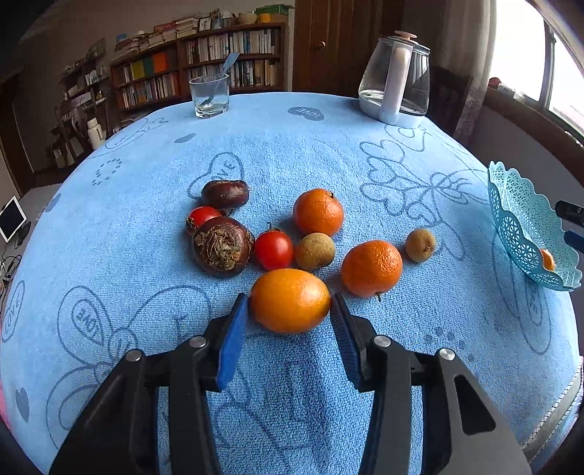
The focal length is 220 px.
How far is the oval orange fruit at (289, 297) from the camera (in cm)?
11.8
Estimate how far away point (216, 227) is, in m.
0.14
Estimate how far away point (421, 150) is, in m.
0.29
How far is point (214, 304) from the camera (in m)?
0.14
